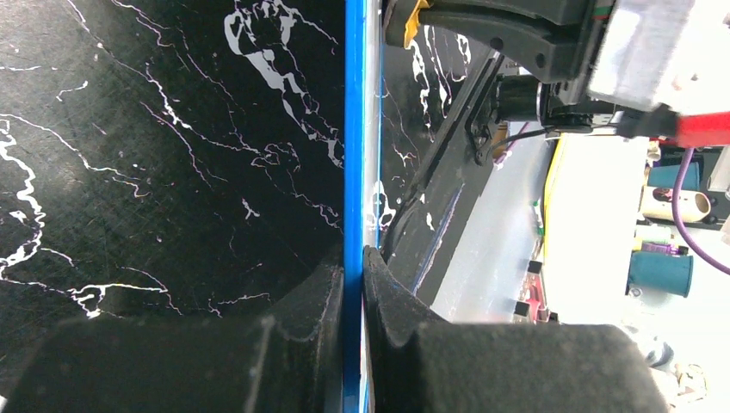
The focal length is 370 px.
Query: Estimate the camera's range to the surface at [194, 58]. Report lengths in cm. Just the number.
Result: 18.5
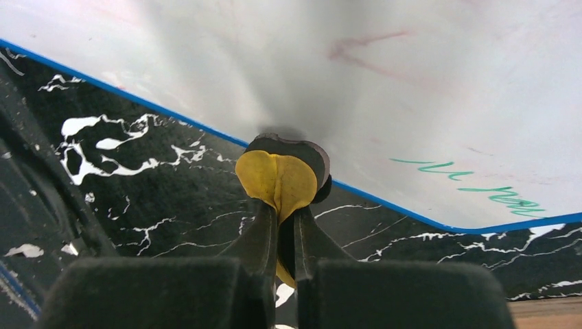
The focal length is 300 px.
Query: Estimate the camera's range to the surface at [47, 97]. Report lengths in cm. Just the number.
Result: 16.2
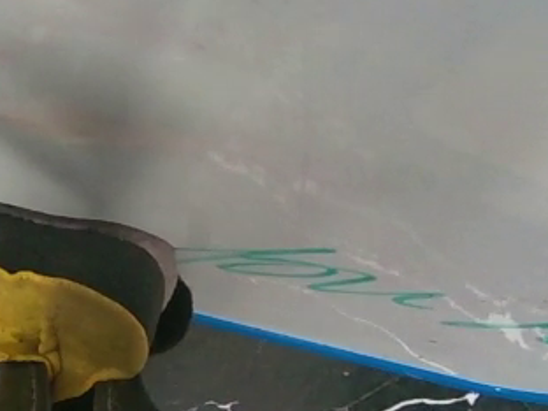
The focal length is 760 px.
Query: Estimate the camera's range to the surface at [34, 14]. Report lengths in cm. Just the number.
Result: 14.2
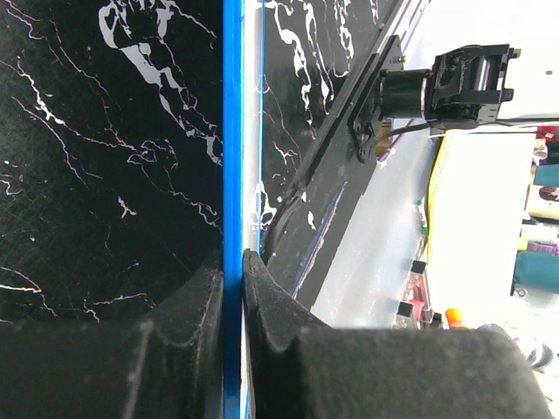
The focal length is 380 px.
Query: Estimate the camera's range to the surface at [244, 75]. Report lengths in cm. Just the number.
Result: 10.6
